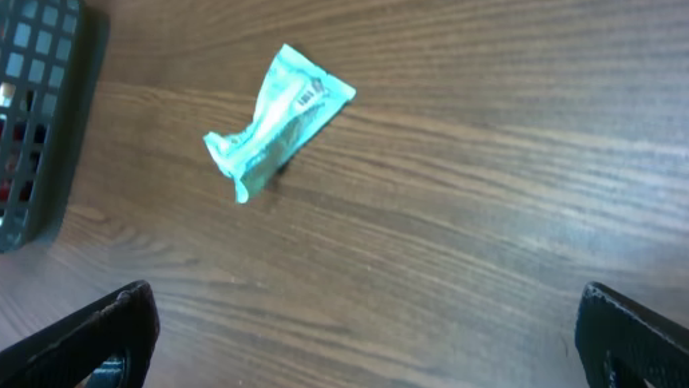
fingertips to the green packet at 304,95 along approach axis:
25.9 centimetres
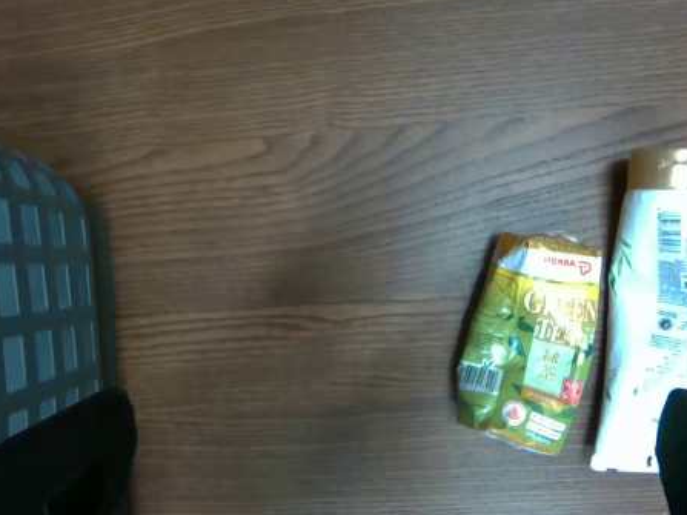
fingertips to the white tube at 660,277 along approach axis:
19.7 centimetres
